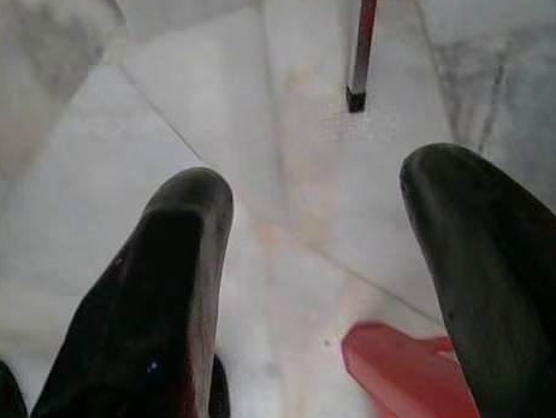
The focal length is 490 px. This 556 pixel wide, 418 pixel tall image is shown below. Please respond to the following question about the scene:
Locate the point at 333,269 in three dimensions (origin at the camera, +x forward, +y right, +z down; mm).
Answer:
(671, 75, 81)

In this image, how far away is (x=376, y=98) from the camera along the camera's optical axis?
0.70 meters

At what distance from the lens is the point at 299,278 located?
2.185 ft

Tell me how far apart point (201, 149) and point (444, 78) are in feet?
1.20

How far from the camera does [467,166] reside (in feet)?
0.29

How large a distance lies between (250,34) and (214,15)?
0.202 feet

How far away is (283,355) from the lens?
0.65 m

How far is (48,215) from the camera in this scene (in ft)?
2.14

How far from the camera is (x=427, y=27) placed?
72.6cm

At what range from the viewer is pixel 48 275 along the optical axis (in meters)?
0.64

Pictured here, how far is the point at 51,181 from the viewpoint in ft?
2.16

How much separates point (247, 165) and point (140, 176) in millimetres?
151

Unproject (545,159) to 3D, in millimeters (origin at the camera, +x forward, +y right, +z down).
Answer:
(719, 382, -71)

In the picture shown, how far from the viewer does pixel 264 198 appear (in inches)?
26.61

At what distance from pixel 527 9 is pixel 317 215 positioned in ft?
1.50

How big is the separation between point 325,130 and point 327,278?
20.7cm

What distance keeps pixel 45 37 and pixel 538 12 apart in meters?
0.74

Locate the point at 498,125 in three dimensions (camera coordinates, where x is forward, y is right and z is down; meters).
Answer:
(0.717, 0.317, -0.120)
